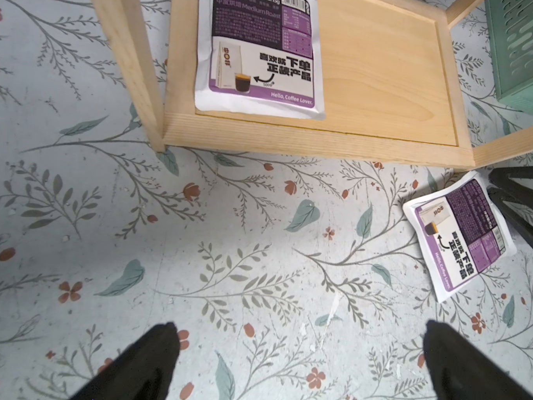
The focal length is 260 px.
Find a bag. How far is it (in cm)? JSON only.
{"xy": [259, 74], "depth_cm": 19.4}
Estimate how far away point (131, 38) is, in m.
0.090
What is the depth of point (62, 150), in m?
0.169
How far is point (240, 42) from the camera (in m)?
0.193
